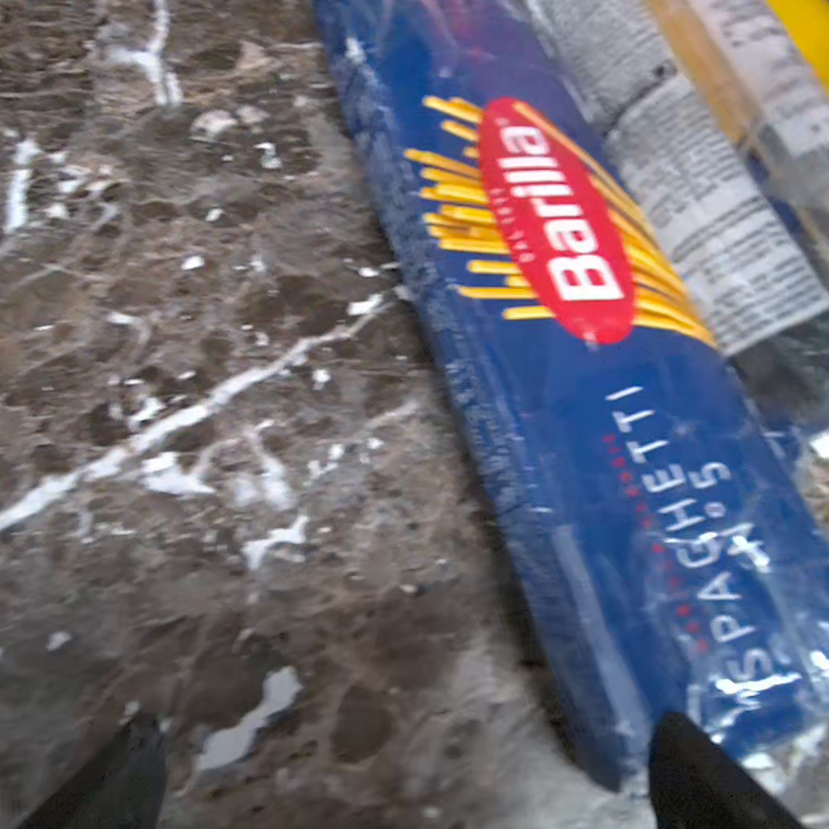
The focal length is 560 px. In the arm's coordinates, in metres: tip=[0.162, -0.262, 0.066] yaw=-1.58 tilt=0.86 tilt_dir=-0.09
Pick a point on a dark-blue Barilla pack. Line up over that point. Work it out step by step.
Dark-blue Barilla pack: pixel (594, 392)
Where the gripper would land: (377, 719)
Error right in the image ≈ 0.054 m
Error up in the image ≈ 0.074 m
Image right, in the arm's axes = (cos(yaw), sin(yaw)) = (cos(-1.58), sin(-1.58)) = (-0.009, -1.000)
Image up, in the arm's axes = (-sin(yaw), cos(yaw)) = (1.000, -0.009)
Move = error right × image right + error up × image up = 0.054 × (-0.009, -1.000) + 0.074 × (1.000, -0.009) = (0.074, -0.055) m
Target = tip + move = (0.162, -0.262) + (0.074, -0.055) = (0.236, -0.317) m
Length of the move = √(0.074² + (-0.055)²) = 0.092 m
Lined up to begin with (within 0.02 m)? 0.092 ≥ 0.02, so no
